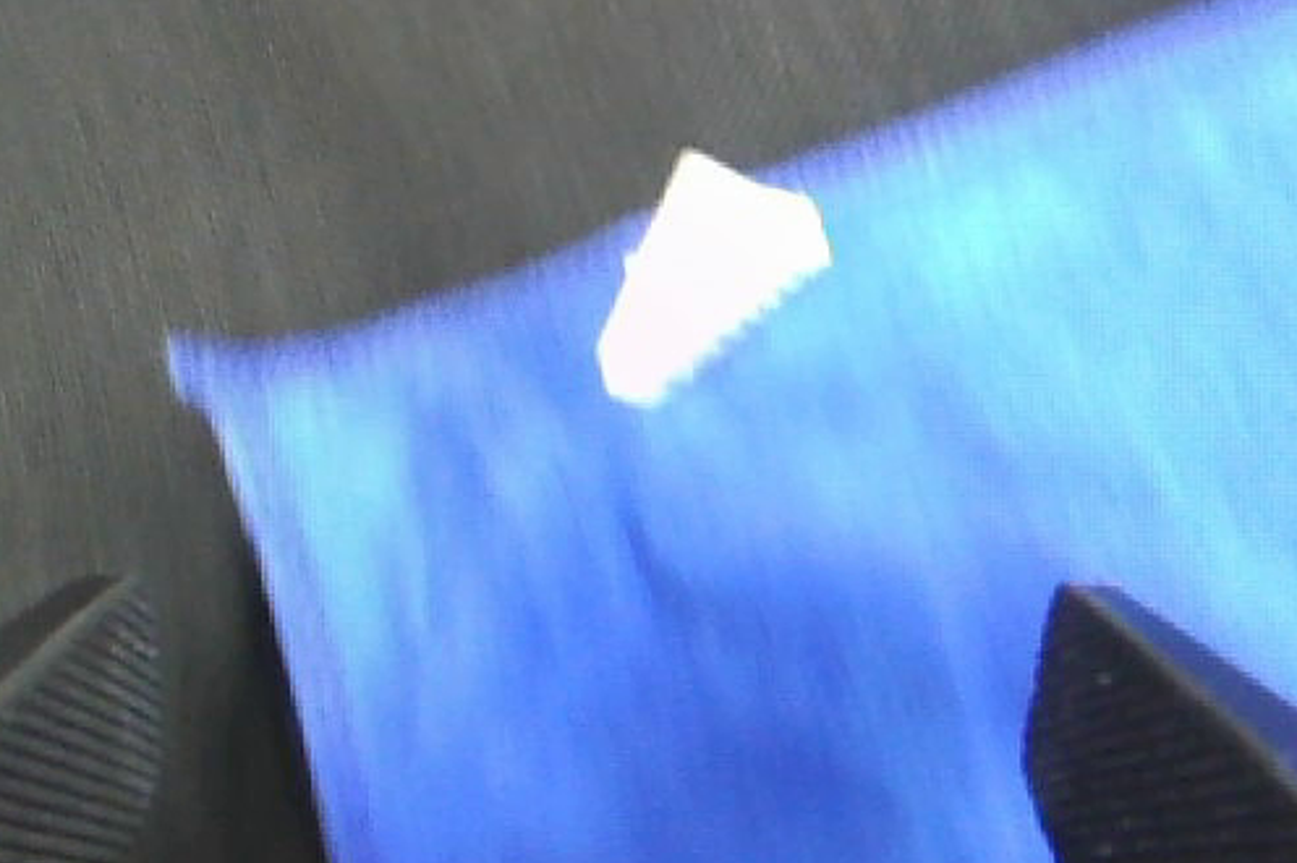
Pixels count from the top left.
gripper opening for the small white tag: 2.1cm.
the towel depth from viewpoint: 16.4cm.
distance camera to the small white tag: 18.4cm.
